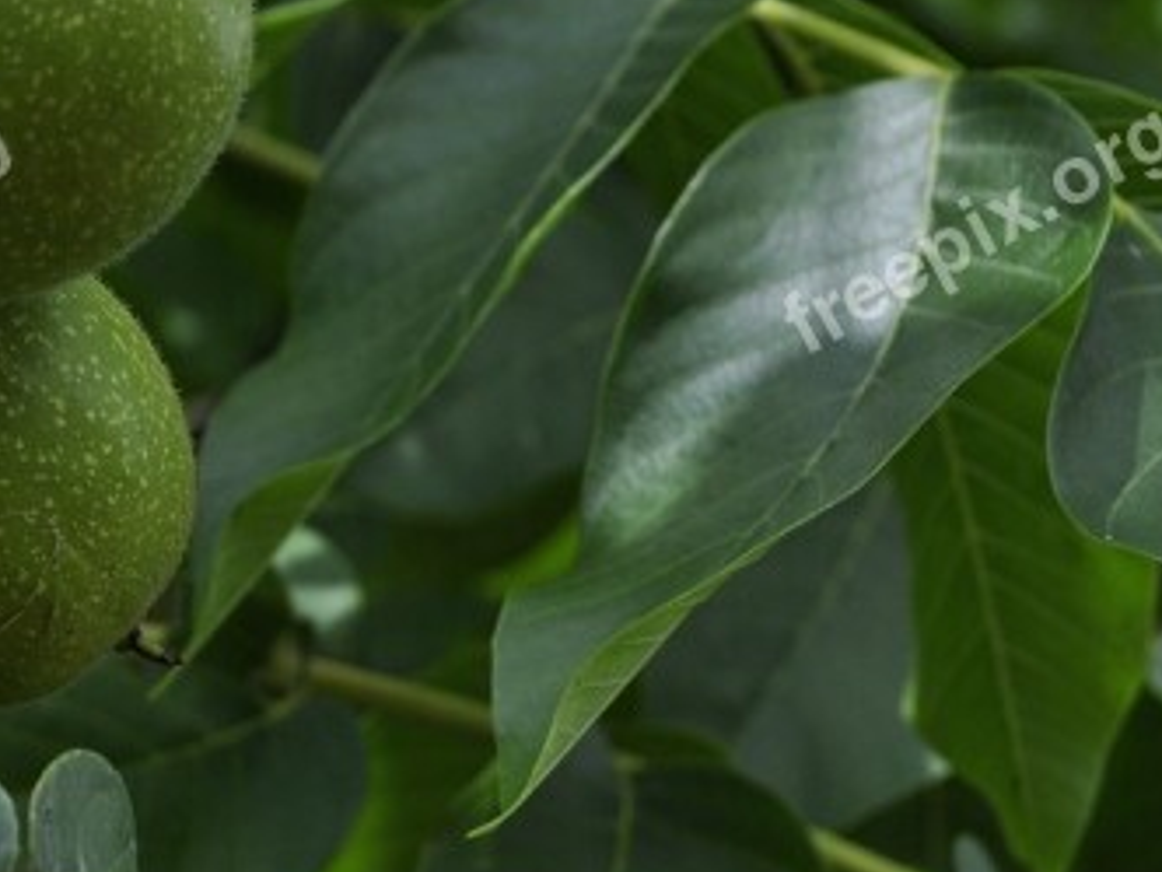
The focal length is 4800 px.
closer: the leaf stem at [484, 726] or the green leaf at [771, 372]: The green leaf
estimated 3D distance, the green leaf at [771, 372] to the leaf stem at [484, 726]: 93 mm
